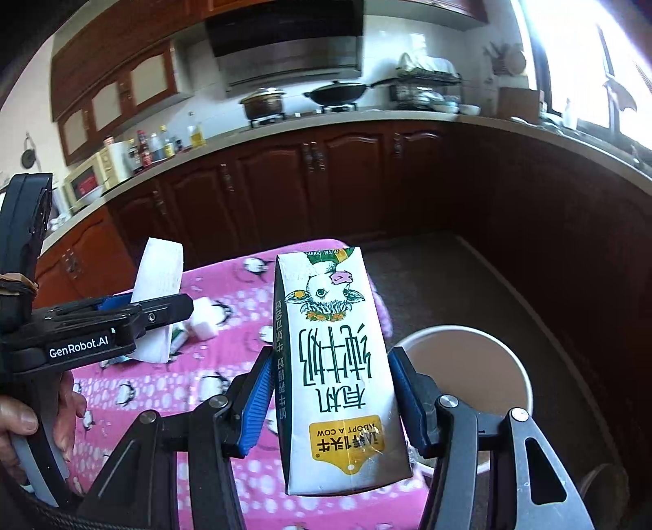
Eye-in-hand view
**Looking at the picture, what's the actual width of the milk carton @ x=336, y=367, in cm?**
4.7

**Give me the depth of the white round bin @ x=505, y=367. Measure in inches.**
13.8

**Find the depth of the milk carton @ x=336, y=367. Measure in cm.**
9.7

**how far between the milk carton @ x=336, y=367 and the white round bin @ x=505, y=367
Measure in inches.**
16.4

